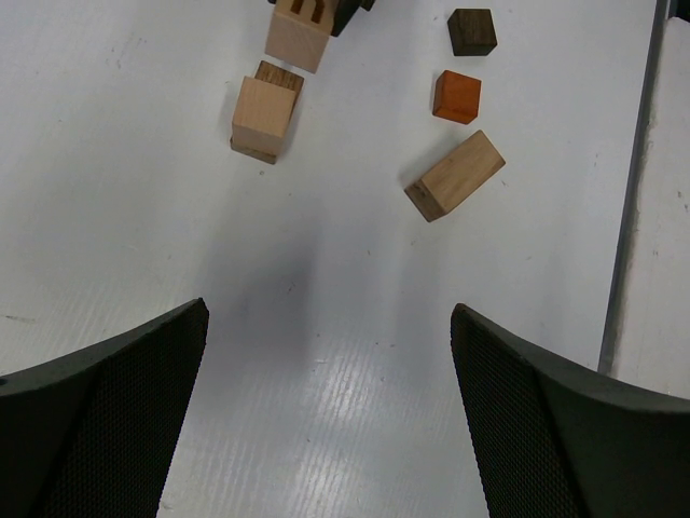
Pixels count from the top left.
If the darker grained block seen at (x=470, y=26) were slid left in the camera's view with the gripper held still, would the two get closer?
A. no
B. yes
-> B
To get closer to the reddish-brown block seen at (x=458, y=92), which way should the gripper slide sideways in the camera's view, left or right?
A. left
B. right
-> B
